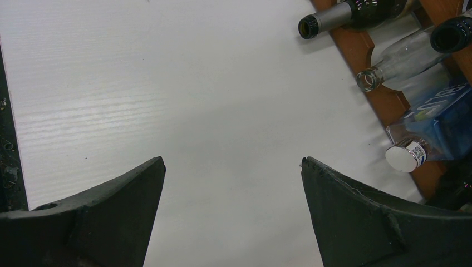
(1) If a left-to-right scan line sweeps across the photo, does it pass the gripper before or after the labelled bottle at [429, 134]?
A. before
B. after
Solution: A.
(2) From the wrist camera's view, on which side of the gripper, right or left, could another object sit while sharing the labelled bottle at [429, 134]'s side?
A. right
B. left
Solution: A.
